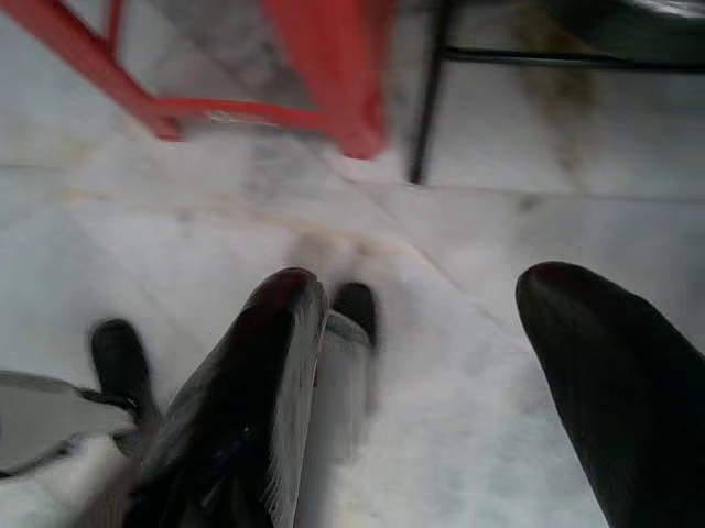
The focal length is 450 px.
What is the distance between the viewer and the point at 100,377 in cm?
58.7

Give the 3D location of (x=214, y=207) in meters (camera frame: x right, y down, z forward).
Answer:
(-0.198, -0.073, 0.637)

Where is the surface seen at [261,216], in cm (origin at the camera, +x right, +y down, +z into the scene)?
(-12.9, -6.0, 63.5)

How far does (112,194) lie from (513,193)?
56.9 centimetres

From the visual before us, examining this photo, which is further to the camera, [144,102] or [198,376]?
[144,102]

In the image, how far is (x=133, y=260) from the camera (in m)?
0.645

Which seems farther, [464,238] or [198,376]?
[464,238]

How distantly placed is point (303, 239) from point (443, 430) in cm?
33.6

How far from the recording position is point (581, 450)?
0.258 feet

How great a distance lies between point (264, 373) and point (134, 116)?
56.1cm

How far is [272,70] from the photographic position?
2.031 ft

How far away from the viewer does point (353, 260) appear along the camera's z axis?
2.070 ft

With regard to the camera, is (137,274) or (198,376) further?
(137,274)

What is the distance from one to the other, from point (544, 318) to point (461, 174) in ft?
1.803

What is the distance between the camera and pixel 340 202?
62.8cm

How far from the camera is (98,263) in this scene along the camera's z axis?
64.8 centimetres

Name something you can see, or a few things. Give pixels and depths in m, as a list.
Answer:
- black chair leg [429,99]: 0.481 m

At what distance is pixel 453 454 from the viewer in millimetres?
628
